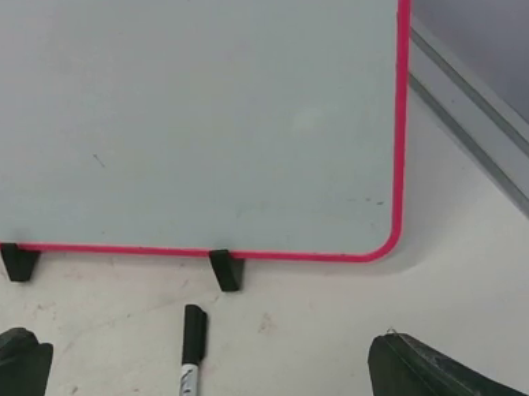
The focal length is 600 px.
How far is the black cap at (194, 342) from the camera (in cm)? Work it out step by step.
Actual size ~ 3.8 cm
Edges: (193, 364), (196, 307)
Size in pixels = sqrt((196 - 193)**2 + (364 - 307)**2) = 57 px
Distance = focal length * actual size / size in pixels = 600 * 3.8 / 57 = 40.0 cm
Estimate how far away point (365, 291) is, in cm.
37.8
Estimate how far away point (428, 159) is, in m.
0.421
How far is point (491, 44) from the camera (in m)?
0.459
